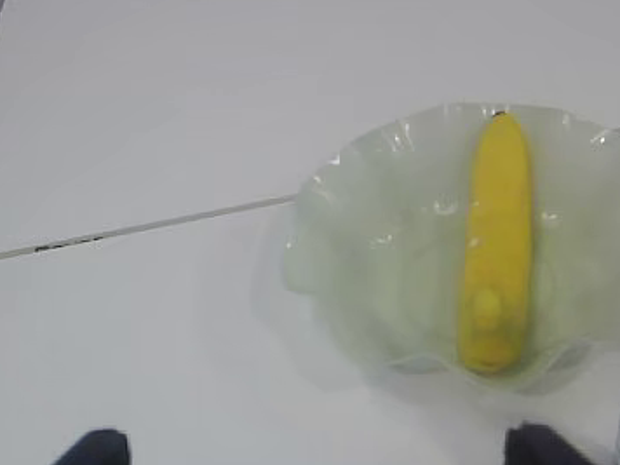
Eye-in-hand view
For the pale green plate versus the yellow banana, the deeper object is the pale green plate.
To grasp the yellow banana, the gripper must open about 1.4 inches.
